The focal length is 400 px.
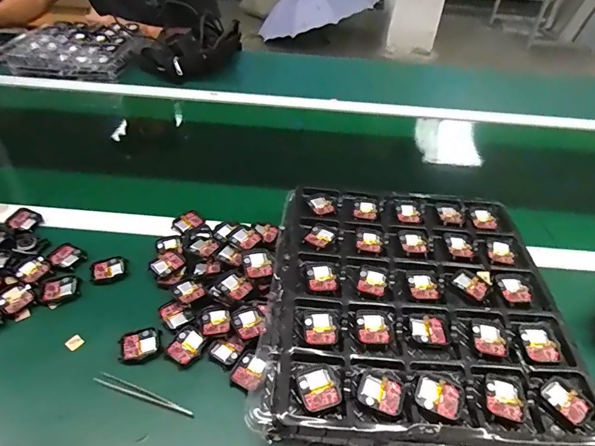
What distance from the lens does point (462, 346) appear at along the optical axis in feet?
1.400

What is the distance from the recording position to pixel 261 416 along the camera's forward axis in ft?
1.236

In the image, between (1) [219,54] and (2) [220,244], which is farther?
(1) [219,54]

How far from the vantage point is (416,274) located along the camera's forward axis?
49.4 cm

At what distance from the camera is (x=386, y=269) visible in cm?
49.4

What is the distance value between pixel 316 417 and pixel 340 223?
25.8cm

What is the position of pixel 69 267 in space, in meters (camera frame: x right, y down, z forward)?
(-0.309, 0.060, 0.548)

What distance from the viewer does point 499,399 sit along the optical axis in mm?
387

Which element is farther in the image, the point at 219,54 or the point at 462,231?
the point at 219,54

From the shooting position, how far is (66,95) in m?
1.004

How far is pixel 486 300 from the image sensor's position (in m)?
0.467

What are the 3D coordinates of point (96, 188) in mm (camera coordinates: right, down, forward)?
(-355, -61, 715)

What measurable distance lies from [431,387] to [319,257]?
18.8 cm

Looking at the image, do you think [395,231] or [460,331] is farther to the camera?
[395,231]

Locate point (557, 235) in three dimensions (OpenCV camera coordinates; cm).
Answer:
(46.8, 2.2, 72.7)

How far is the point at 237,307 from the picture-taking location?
0.488 meters

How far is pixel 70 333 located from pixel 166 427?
0.169 metres

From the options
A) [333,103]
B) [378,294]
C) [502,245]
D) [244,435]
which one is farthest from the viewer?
[333,103]

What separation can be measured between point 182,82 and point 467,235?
802 millimetres

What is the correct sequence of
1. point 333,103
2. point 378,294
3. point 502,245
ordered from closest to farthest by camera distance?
point 378,294, point 502,245, point 333,103

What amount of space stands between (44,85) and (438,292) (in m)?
1.065

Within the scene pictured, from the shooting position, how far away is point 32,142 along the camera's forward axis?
1147 mm

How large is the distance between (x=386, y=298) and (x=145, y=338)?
284 millimetres
